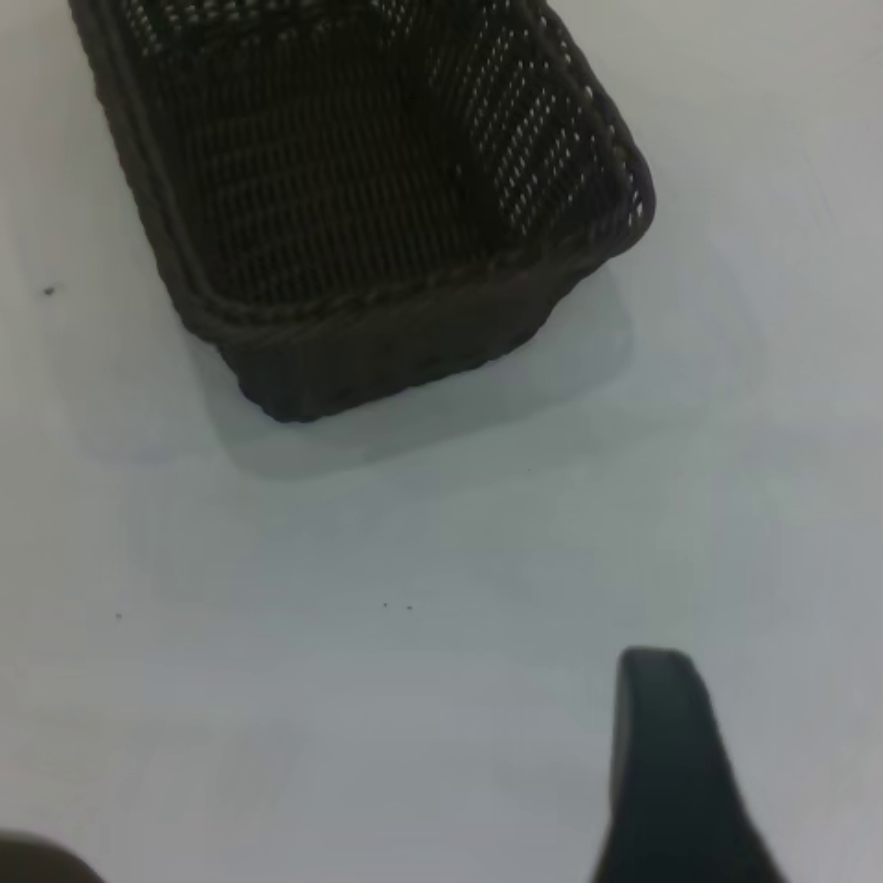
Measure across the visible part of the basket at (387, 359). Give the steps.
Physical size ≈ 18.9 cm
Edges: (143, 226), (596, 77)
Size in the image = √((596 − 143)² + (226 − 77)²) = 477 px
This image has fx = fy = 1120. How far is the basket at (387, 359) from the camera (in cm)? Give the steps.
Depth = focal length × physical size / size in the image = 1120 × 18.9 / 477 = 44.4 cm
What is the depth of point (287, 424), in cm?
49.7
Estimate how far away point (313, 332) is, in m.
0.39
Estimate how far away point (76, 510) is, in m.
0.47
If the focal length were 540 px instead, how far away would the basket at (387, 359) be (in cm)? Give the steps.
Depth = focal length × physical size / size in the image = 540 × 18.9 / 477 = 21.4 cm
